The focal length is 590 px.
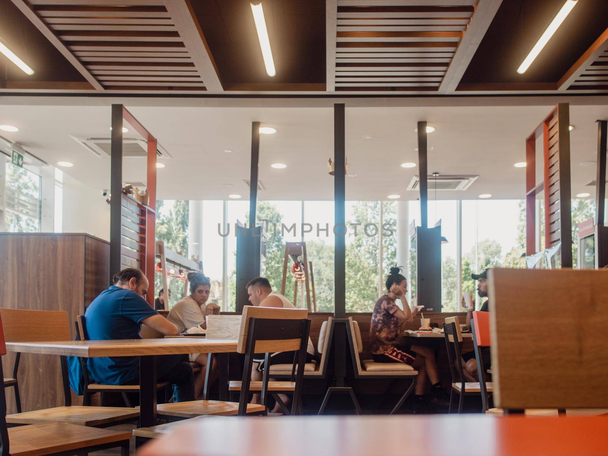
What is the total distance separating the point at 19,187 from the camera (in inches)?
395

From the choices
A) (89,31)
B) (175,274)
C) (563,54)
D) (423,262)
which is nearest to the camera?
(89,31)

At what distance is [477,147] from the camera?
7.95m

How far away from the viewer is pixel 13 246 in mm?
5258

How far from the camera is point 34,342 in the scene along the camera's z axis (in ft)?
8.82

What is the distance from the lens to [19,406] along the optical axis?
3574 millimetres

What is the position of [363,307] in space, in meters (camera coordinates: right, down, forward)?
(1.43, 1.90, 14.17)

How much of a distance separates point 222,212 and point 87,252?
961 centimetres

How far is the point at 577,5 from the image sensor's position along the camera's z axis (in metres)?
5.14

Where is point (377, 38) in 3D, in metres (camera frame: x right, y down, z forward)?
(0.61, -1.57, 4.91)

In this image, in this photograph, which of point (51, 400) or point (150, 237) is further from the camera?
point (150, 237)

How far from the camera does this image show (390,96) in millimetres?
6398

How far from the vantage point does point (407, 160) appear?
8.68 meters

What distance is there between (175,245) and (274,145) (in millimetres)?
7680

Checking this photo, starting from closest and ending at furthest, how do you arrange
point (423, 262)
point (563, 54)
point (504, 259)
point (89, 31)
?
point (89, 31) → point (563, 54) → point (423, 262) → point (504, 259)

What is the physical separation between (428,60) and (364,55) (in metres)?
0.61

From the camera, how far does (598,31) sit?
18.2ft

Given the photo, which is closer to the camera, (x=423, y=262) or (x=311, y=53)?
(x=311, y=53)

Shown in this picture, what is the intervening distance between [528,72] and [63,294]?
5.08 metres

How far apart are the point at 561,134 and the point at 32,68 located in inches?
212

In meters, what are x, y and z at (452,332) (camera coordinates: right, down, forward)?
(1.03, 0.73, 4.11)

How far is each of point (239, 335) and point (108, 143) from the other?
623 centimetres
